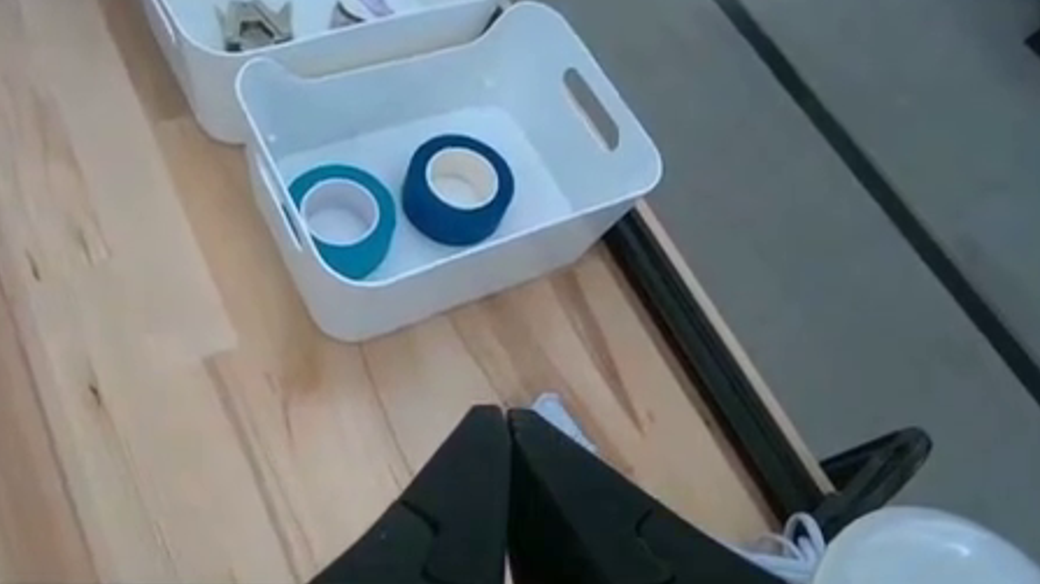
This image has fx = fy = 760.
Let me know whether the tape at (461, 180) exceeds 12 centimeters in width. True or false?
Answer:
false
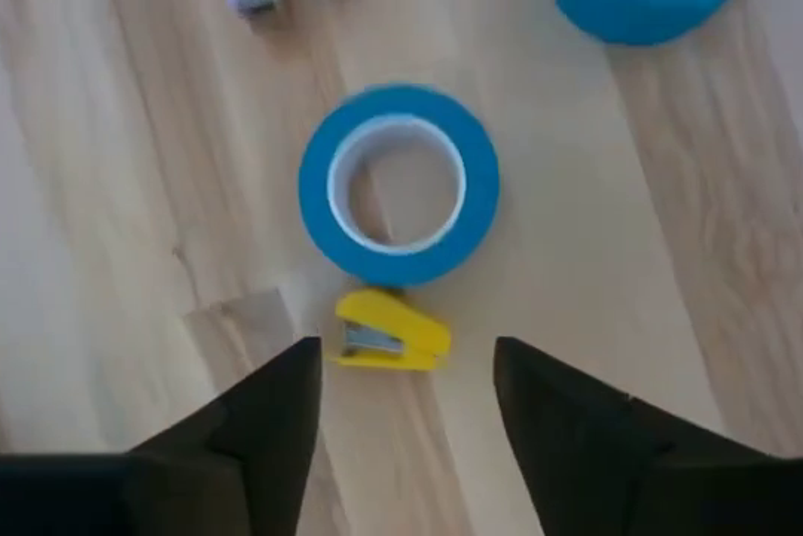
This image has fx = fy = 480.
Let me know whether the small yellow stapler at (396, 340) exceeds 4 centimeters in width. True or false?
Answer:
false
